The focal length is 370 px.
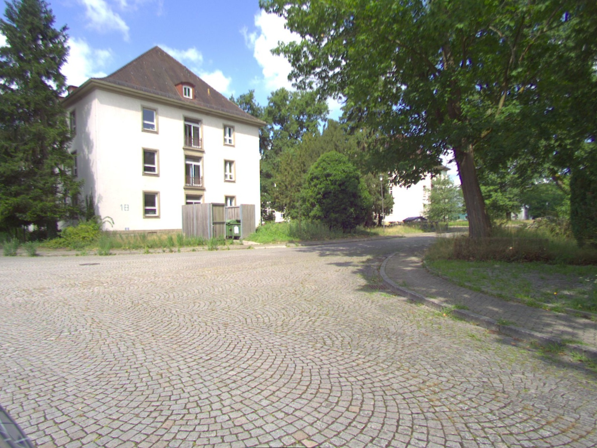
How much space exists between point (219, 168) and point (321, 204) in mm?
11864

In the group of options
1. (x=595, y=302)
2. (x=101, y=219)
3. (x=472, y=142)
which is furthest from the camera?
(x=101, y=219)

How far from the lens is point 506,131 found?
12622 mm

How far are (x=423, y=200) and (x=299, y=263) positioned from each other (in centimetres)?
6109

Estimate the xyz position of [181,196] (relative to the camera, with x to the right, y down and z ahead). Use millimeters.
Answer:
(-10534, -2429, 33115)

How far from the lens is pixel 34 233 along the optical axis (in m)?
34.9

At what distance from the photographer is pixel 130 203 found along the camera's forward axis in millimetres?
29660

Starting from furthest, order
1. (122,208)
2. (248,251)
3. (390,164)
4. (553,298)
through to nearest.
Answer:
1. (122,208)
2. (248,251)
3. (390,164)
4. (553,298)

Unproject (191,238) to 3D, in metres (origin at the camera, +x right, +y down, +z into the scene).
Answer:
(-6.65, 0.86, 22.89)

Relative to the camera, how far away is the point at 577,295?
6.66 m

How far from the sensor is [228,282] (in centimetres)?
950

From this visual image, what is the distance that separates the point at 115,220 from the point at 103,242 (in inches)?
267

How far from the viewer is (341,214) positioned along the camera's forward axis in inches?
1184

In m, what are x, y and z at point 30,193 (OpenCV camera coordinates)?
(-17.92, -1.96, 24.34)

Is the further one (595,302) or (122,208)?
(122,208)

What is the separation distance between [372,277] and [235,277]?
381 centimetres

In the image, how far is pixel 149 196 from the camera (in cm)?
3339

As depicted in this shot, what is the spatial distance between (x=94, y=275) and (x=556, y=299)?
11.6 meters

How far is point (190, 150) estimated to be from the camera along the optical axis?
3387 cm

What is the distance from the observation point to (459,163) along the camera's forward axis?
49.8 ft

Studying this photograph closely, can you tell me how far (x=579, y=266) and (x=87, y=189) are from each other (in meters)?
31.3

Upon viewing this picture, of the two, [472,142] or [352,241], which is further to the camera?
[352,241]
